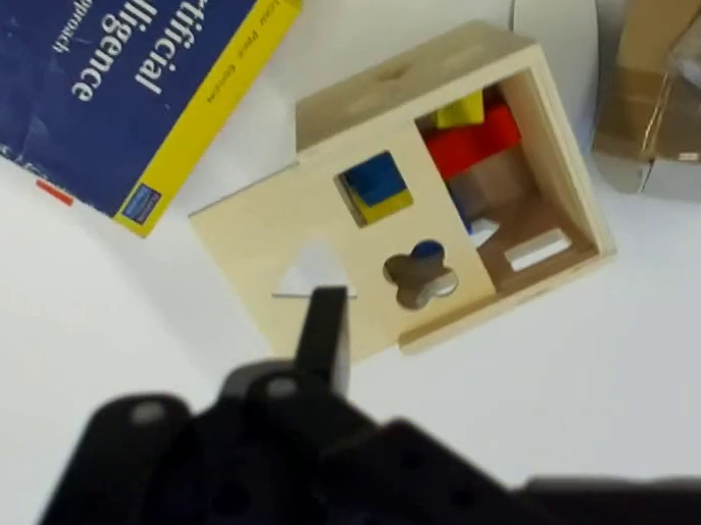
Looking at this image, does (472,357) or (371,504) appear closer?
(371,504)

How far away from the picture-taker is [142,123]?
18.75 inches

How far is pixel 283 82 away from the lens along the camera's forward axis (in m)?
0.512

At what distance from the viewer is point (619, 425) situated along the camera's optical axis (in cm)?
63.5

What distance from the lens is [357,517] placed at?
96 mm

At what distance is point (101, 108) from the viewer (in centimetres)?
47.1

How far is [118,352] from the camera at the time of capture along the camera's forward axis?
577mm

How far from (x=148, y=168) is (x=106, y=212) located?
0.132 feet

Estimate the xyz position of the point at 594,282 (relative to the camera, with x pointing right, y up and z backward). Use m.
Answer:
(0.193, -0.016, -0.580)

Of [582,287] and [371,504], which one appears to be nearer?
[371,504]

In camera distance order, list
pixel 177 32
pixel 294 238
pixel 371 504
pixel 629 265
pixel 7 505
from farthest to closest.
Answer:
1. pixel 7 505
2. pixel 629 265
3. pixel 177 32
4. pixel 294 238
5. pixel 371 504

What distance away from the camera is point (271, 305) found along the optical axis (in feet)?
1.426

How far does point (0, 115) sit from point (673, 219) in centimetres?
47.6

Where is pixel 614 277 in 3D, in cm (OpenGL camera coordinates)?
(20.9, -1.2, -57.9)

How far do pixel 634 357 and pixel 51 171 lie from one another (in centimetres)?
46.1

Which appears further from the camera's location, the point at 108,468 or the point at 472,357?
the point at 472,357

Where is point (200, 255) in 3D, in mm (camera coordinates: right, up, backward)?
(-108, 6, -552)

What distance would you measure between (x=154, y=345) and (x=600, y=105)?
37.2 centimetres

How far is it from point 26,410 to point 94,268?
0.130m

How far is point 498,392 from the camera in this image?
61.2 cm

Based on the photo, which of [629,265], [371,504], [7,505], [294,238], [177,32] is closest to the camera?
[371,504]

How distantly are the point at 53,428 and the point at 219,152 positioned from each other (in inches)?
10.05

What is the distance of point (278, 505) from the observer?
121 millimetres
